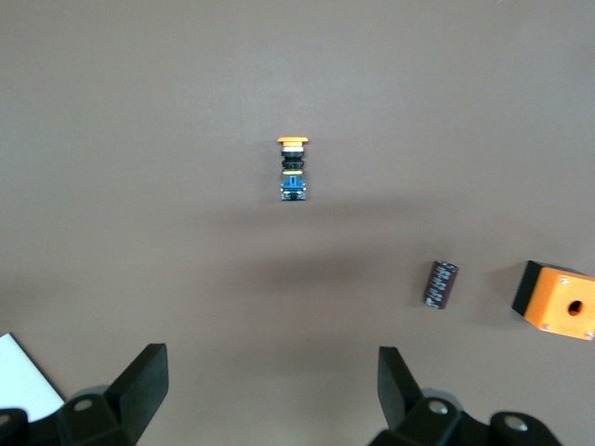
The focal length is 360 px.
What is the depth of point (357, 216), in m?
0.49
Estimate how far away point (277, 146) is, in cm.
47.4
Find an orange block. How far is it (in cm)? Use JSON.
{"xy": [556, 299], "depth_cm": 45.4}
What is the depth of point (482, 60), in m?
0.45
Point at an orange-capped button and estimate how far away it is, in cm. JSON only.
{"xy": [293, 166], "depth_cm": 45.1}
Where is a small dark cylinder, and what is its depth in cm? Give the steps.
Pixel: (441, 284)
Opposite edges: (432, 307), (447, 262)
Apparent size = sqrt((447 - 432)^2 + (307 - 262)^2) = 47 px
True size ≈ 6.6 cm
Depth = focal length * true size / apparent size = 360 * 6.6 / 47 = 50.6 cm
